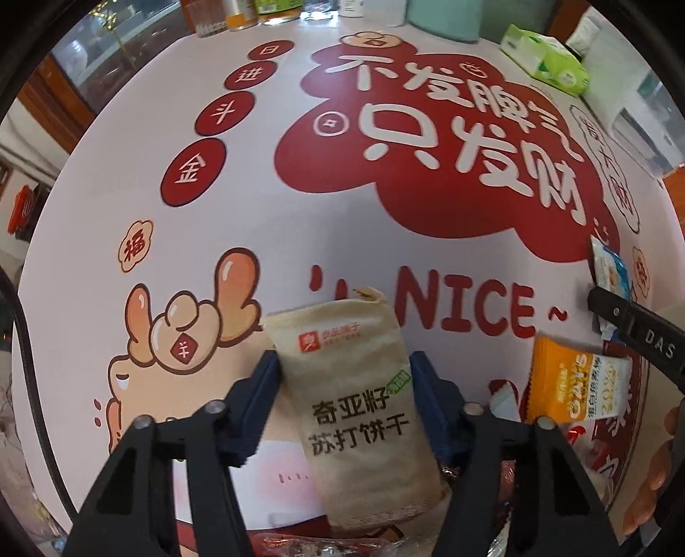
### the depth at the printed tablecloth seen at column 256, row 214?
~5.4 inches

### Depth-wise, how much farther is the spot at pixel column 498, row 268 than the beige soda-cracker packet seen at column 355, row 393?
~1.0 inches

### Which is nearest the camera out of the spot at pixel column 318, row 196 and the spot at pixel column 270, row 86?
the spot at pixel column 318, row 196

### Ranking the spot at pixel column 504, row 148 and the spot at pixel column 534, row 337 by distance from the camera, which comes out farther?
the spot at pixel column 504, row 148

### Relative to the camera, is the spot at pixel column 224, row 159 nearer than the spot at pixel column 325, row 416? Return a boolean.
false

